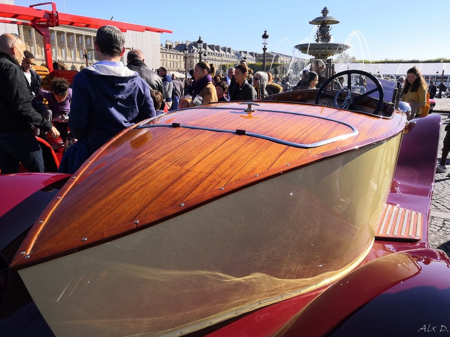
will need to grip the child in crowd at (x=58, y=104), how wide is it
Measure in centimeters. Approximately 32 cm.
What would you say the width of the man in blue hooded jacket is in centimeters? Something like 45 cm.
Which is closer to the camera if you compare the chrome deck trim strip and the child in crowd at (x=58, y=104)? Pretty sure it's the chrome deck trim strip.
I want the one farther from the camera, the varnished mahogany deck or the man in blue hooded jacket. The farther one is the man in blue hooded jacket.
